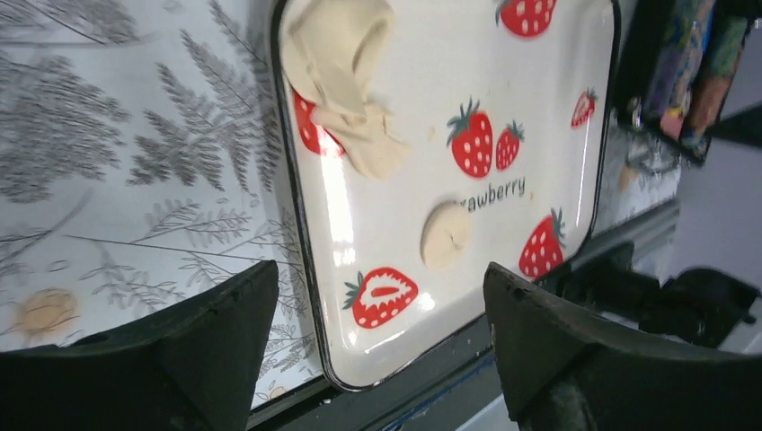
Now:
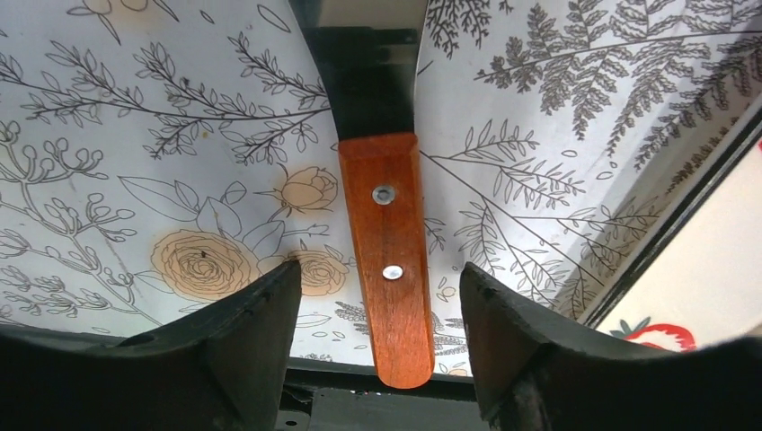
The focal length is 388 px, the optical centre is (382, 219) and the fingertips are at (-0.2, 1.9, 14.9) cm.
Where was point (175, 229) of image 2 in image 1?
out of view
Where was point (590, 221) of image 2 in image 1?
[270, 232]
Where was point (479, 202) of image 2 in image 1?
[188, 256]
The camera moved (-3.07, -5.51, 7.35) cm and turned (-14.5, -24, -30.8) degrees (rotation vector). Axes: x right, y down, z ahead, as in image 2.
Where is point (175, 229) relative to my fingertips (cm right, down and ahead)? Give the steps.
In image 1: out of view, so can't triangulate
Depth ≈ 13.7 cm
Right of the camera = (x - centre x) × depth / focal length = (175 - 382) × 13.7 / 388 = -7.3 cm
Down from the camera = (y - centre y) × depth / focal length = (229 - 219) × 13.7 / 388 = 0.4 cm
Offset = (right, down, depth) - fingertips = (-7.3, 0.4, 13.7) - (-0.2, 1.9, 14.9) = (-7.1, -1.5, -1.2) cm
Between the fingers? no
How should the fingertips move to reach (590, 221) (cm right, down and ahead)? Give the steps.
In image 1: (270, 232)
Lens distortion: small
With the camera's turn undone = (270, 232) rotated by (14.5, 24, 30.8) degrees = (464, 120)
Shift in x = 464 - 590 = -126 px
Pixels from centre = 464 - 382 = 82 px
Depth = (focal length × move right - pixels from centre × move ahead) / shift = (388 × (-3.07) - 82 × 7.35) / (-126) = (-1191.16 - 602.7) / (-126) = -1793.86 / (-126) = 14.2 cm
Right of the camera = (x - centre x) × depth / focal length = (590 - 382) × 14.2 / 388 = 7.6 cm
Down from the camera = (y - centre y) × depth / focal length = (221 - 219) × 14.2 / 388 = 0.1 cm
Offset = (right, down, depth) - fingertips = (7.6, 0.1, 14.2) - (-0.2, 1.9, 14.9) = (7.8, -1.8, -0.7) cm
Between the fingers? no
